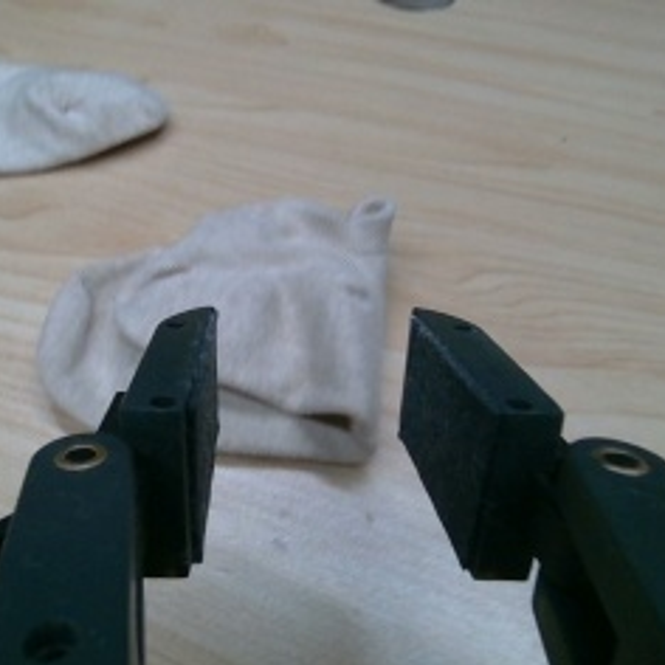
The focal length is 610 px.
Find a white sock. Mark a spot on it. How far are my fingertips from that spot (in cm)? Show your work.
Where the fingertips would meet: pixel (309, 373), depth ≈ 11.2 cm
White sock: pixel (280, 260), depth ≈ 17.2 cm
Ahead = object depth - fingertip depth = 17.2 - 11.2 = 6.0 cm
Right of the fingertips ≈ -0.3 cm
Down from the fingertips ≈ -2.8 cm
Straight-line distance = sqrt(ahead^2 + right^2 + down^2) = sqrt(6.0^2 + (-0.3)^2 + (-2.8)^2) = 6.6 cm
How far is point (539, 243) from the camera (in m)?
0.208
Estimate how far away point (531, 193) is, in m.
0.226
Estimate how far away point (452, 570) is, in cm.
13.6
